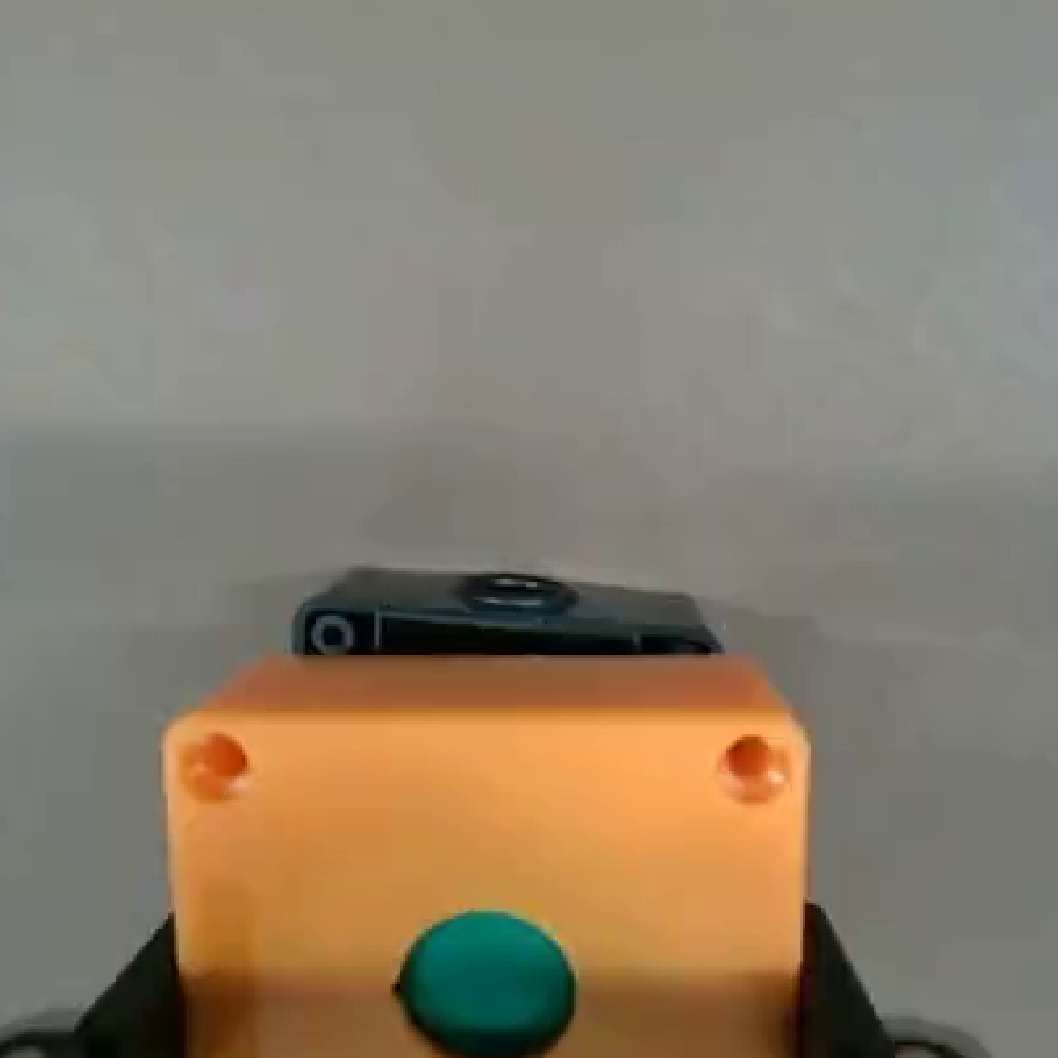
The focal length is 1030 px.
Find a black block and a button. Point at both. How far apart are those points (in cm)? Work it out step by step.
Black block: at (506, 614), depth ≈ 17.0 cm
Button: at (485, 985), depth ≈ 12.6 cm
Difference in the image plane ≈ 4.5 cm
Depth difference = 17.0 − 12.6 = 4.4 cm
Straight-line distance = √(difference in the image plane² + depth difference²) = √(4.5² + 4.4²) = 6.3 cm
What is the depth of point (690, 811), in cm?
12.2
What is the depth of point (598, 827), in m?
0.123
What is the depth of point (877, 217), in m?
0.182
